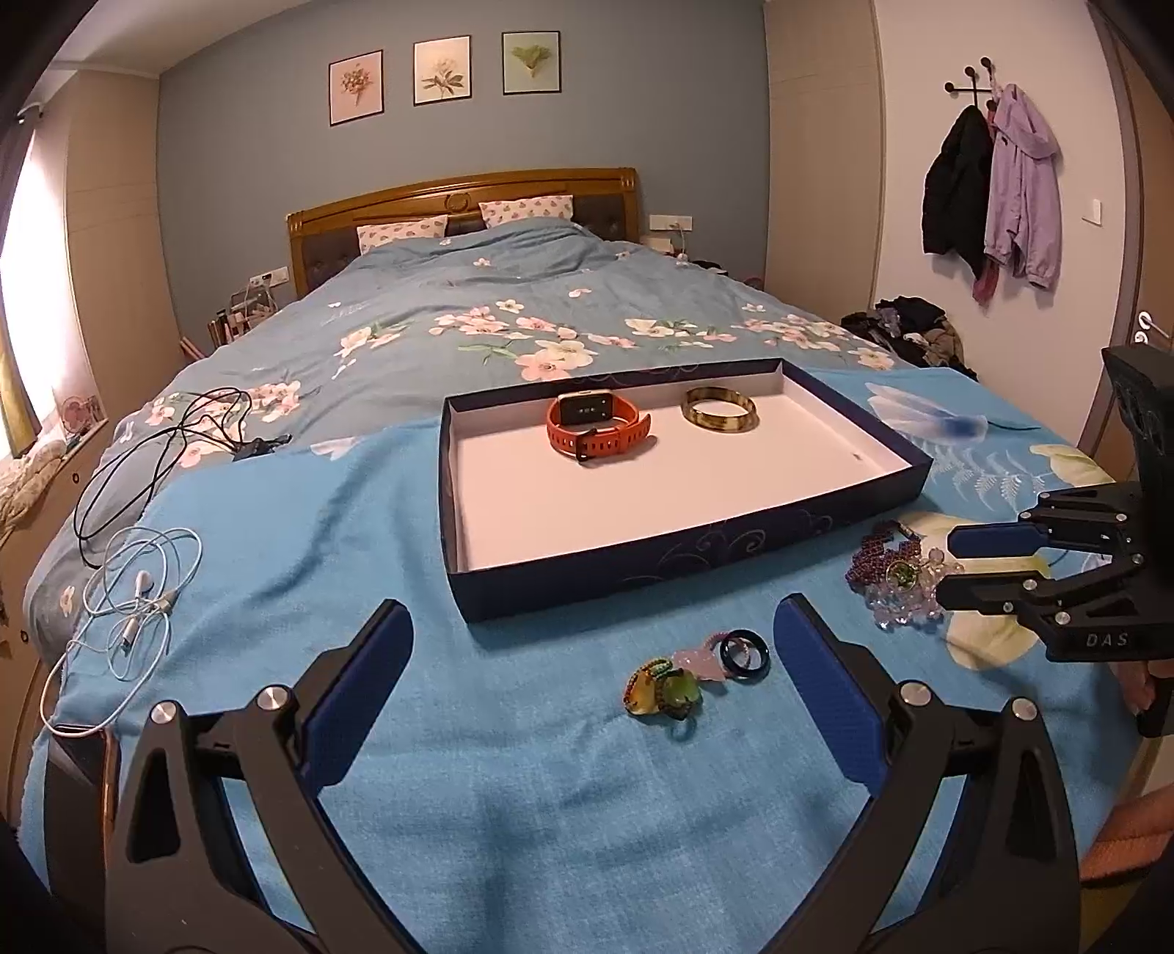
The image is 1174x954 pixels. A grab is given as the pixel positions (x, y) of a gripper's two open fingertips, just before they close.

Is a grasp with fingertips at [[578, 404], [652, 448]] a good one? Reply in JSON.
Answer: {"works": false, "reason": "blocked"}

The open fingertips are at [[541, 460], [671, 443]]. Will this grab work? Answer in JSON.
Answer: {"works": false, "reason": "slips"}

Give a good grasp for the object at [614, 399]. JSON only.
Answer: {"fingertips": [[536, 431], [662, 429]]}

